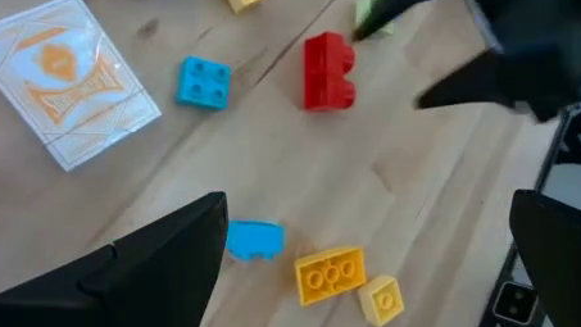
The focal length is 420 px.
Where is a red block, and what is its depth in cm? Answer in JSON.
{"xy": [328, 54], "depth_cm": 34.3}
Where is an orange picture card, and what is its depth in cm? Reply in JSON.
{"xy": [50, 59], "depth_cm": 24.4}
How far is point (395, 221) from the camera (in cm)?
40.8
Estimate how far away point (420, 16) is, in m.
0.457
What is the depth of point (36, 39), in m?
0.241
